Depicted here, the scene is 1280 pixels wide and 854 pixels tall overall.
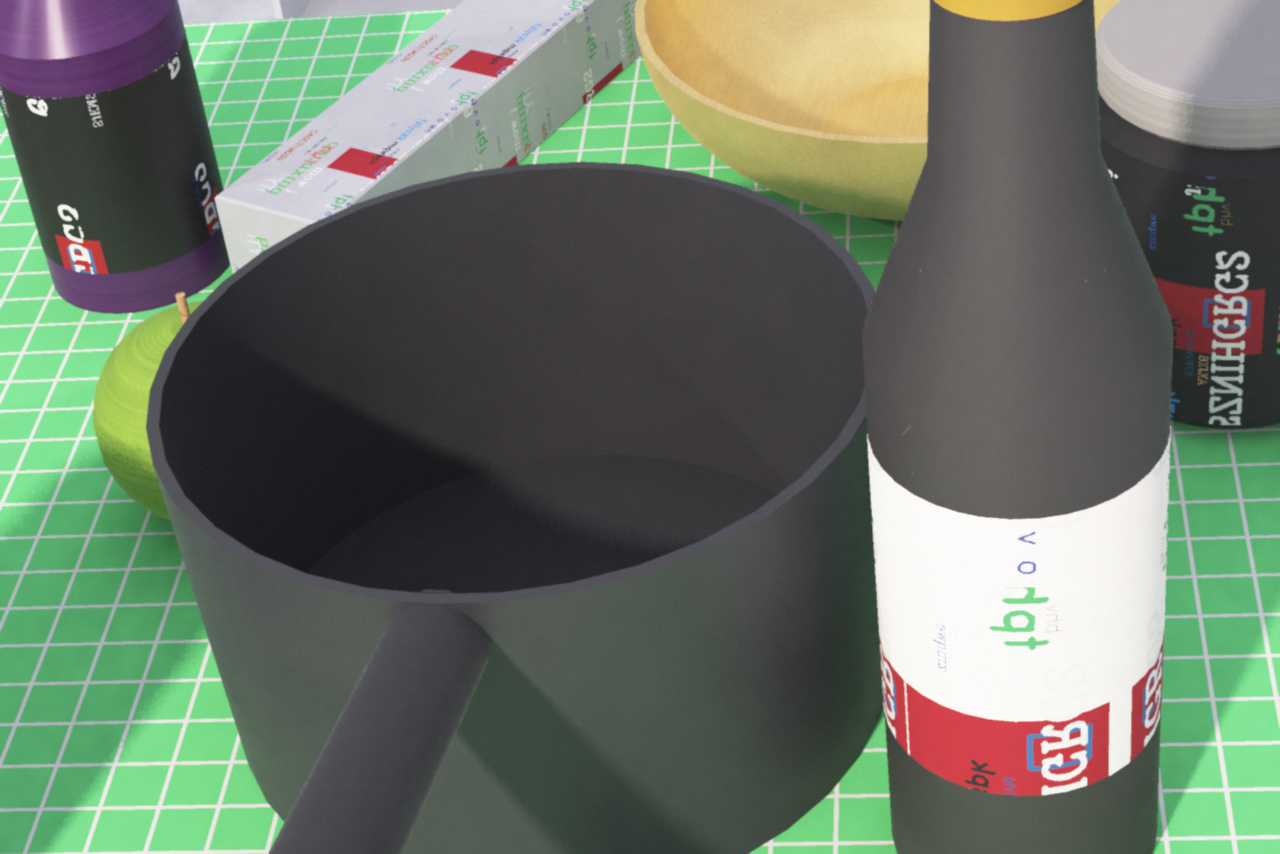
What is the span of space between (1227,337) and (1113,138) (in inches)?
2.39

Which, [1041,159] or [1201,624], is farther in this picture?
[1201,624]

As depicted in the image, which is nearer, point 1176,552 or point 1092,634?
point 1092,634

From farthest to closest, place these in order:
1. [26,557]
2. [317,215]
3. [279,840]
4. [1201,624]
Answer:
[317,215] → [26,557] → [1201,624] → [279,840]

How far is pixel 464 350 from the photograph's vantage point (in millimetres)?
664

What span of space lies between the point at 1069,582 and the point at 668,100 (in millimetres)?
309

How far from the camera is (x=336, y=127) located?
0.786m

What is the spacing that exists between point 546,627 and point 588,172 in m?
0.165

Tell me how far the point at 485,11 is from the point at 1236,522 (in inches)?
12.91

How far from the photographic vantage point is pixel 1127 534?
486 millimetres

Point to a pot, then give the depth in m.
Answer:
(527,460), 0.688 m

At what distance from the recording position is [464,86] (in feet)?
2.621

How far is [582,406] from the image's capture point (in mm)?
678

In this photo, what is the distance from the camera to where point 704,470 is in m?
0.677

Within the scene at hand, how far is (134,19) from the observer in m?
0.729

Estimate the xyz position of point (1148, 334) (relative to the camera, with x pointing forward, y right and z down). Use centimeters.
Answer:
(46.8, 9.6, -1.7)

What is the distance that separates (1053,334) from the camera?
0.457 m

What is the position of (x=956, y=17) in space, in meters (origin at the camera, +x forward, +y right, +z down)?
(0.434, 0.055, -0.071)
